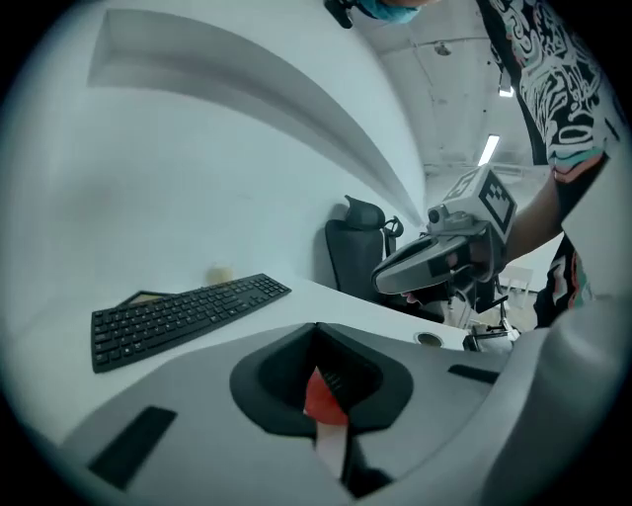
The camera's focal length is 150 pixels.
Could you tell me how far apart pixel column 238, row 135 and pixel column 346, row 322 really are?
A: 22.0 centimeters B: 31.0 centimeters C: 43.7 centimeters D: 61.6 centimeters
D
Could you tell me how far apart pixel column 355, row 287 and pixel column 208, row 251 really are?
A: 35.2 centimeters B: 69.4 centimeters
B
Could you tell me how far apart pixel column 274, row 196 and pixel column 384, row 325 really are?
A: 106.9 centimeters B: 52.3 centimeters C: 25.6 centimeters
B
closer one? pixel column 384, row 325 / pixel column 208, row 251
A: pixel column 208, row 251 B: pixel column 384, row 325
B
What's the camera depth reading for pixel column 274, row 196?
A: 35.3 centimeters B: 51.2 centimeters
B
Estimate the camera's range to pixel column 346, row 322.
A: 30.7 centimeters B: 16.4 centimeters
A
